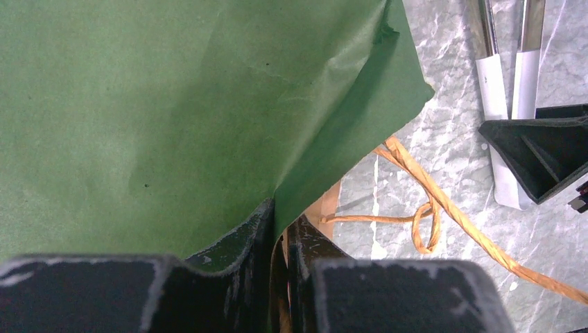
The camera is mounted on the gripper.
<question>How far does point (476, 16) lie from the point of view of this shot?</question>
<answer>around 25.9 cm</answer>
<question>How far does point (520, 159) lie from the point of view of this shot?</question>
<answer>around 24.4 cm</answer>
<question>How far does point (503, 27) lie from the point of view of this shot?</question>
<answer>around 27.3 cm</answer>
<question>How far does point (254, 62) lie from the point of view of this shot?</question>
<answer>around 21.7 cm</answer>
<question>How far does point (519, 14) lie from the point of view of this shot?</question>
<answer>around 27.6 cm</answer>
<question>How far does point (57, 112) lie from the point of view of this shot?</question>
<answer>around 19.4 cm</answer>
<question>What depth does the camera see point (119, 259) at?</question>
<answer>around 3.3 cm</answer>
